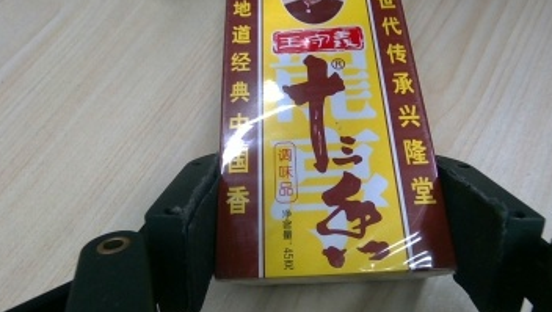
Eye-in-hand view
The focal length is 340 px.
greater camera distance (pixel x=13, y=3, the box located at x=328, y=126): Pixel x=13, y=3.
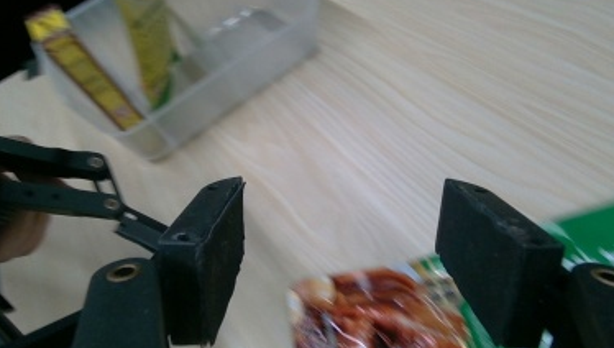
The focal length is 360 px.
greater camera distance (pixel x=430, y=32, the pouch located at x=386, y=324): Pixel x=430, y=32.
